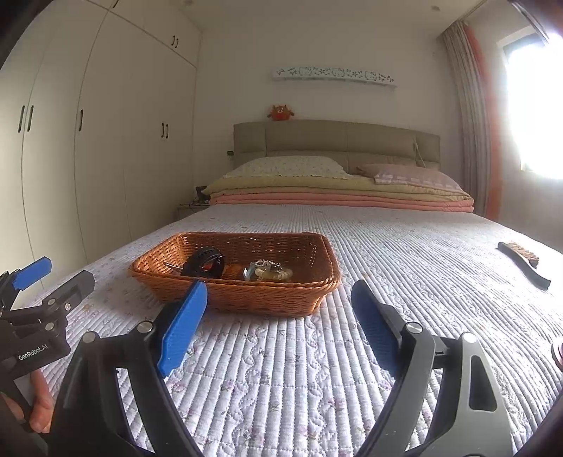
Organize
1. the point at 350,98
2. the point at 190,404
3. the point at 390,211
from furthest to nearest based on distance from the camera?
the point at 350,98 → the point at 390,211 → the point at 190,404

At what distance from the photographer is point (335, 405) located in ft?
0.43

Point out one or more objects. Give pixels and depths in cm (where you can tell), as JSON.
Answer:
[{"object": "dark-handled brush", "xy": [524, 262]}, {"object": "jewelry", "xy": [269, 271], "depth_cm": 30.5}]

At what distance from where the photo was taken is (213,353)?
0.633 feet

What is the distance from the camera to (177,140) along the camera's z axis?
1.68 meters

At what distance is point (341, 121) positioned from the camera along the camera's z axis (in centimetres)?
170.0

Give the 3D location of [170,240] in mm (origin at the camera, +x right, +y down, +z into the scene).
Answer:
(-202, 21, 364)

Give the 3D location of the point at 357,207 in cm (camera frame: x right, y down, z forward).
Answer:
(41.7, -11.7, 112.7)

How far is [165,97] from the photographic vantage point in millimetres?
1385

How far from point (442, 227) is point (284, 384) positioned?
2.798 feet

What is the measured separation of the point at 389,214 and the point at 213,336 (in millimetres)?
937

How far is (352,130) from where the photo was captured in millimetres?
1589

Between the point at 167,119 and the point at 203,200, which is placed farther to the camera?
the point at 203,200

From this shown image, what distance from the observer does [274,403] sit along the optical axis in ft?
0.45

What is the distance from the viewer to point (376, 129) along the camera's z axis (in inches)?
61.70

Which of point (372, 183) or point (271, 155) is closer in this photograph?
point (372, 183)

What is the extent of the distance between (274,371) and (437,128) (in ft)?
7.72

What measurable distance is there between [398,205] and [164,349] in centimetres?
127.4
